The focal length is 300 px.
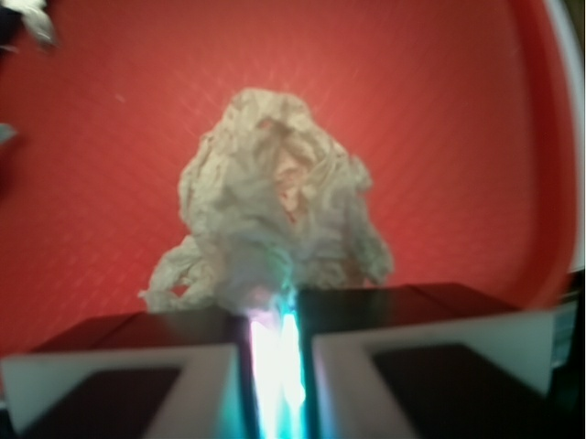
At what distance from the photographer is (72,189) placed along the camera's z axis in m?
0.146

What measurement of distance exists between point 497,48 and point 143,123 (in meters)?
0.187

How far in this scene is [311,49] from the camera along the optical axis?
0.473ft

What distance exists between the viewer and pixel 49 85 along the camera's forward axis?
0.463 feet

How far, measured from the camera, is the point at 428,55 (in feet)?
0.480

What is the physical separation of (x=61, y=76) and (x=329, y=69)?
13.3 cm

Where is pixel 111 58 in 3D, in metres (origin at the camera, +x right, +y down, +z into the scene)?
(-0.082, -0.082, 0.141)

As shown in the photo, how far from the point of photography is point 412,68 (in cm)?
14.6

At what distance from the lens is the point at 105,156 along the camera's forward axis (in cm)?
14.5

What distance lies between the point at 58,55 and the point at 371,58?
0.515 feet

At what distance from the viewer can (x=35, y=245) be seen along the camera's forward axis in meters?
0.147

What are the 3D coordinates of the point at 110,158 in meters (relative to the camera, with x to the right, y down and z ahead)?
(-0.083, -0.032, 0.145)

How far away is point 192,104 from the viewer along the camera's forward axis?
14.4 centimetres

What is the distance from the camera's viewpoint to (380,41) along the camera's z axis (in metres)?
0.145

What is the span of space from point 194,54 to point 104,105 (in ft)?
0.166

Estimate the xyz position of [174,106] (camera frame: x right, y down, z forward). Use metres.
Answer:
(-0.050, -0.057, 0.144)

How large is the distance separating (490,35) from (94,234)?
0.230 metres
